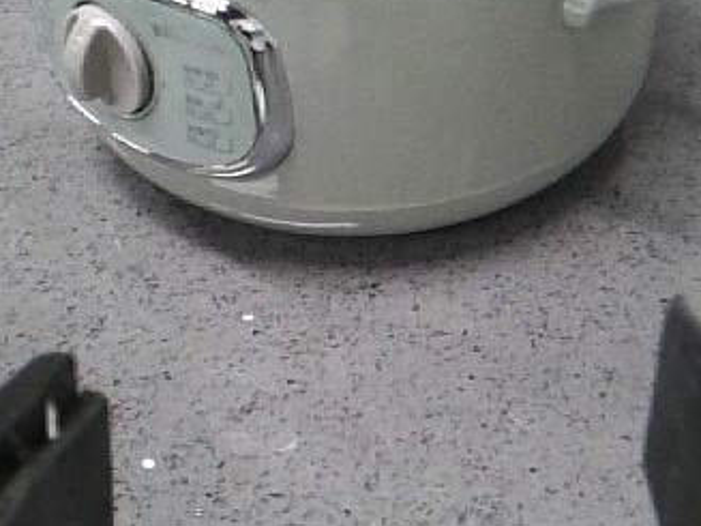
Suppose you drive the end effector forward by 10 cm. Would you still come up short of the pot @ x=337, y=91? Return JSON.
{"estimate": true}

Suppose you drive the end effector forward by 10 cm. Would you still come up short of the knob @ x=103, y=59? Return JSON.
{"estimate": true}

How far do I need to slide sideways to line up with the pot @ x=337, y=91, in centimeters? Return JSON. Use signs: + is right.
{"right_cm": -0.9}

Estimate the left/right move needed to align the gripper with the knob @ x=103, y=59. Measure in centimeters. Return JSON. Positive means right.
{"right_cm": -8.7}

